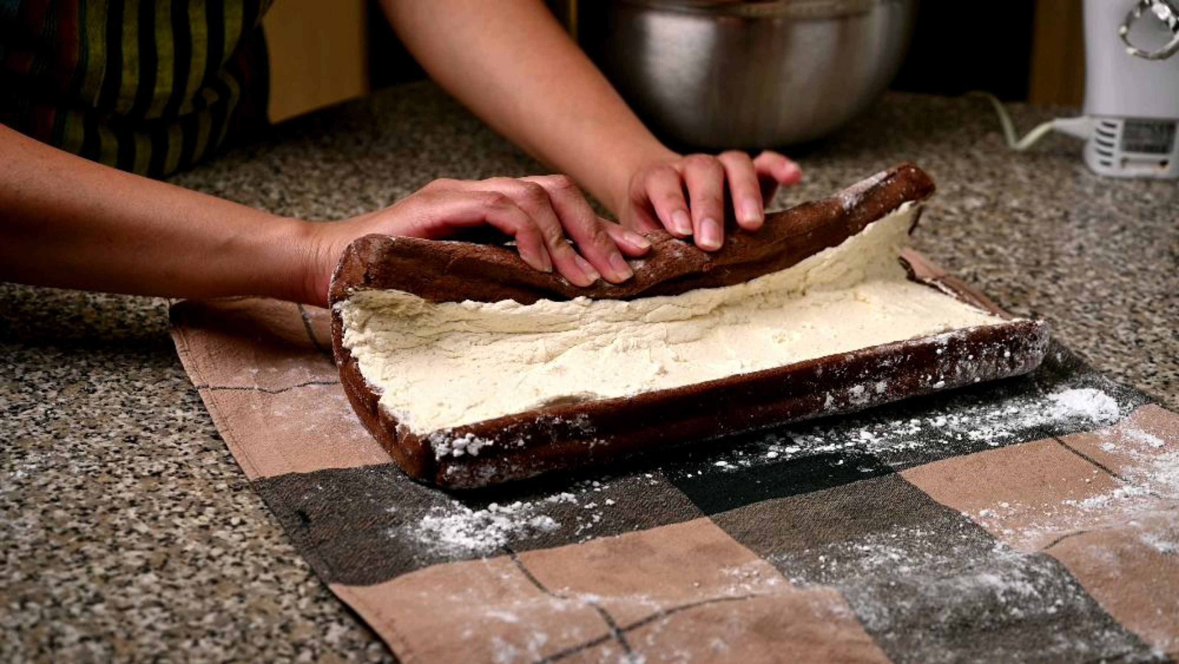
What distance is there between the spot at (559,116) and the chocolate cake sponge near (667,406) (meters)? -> 0.38 m.
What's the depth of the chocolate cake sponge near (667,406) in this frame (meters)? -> 0.92 m.
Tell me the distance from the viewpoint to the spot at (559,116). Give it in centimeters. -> 125 cm.
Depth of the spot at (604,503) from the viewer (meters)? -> 0.89 m.
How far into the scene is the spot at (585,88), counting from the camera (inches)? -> 49 in.
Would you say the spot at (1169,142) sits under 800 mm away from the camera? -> Nope.
